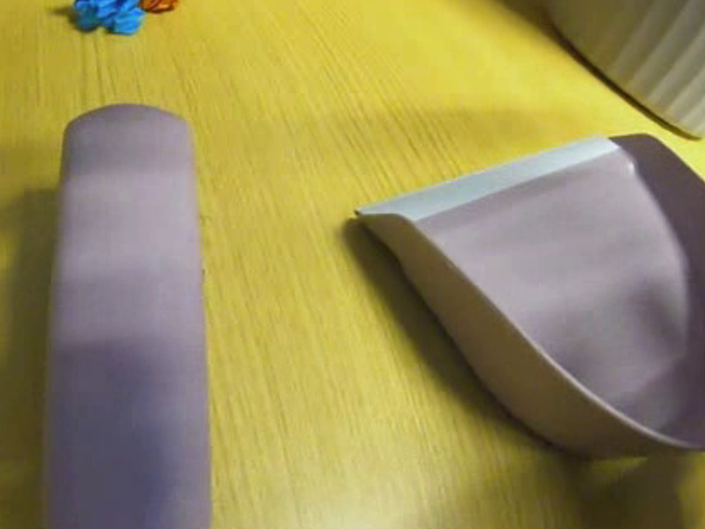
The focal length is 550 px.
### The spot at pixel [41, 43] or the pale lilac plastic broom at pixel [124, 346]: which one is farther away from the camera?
the spot at pixel [41, 43]

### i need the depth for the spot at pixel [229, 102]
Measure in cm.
21.9 centimetres

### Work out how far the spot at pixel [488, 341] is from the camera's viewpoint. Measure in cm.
17.5 centimetres

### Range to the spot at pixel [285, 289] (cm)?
17.8 centimetres

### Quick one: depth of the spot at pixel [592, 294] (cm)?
22.5 centimetres

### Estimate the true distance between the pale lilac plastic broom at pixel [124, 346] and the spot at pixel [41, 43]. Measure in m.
0.198 metres

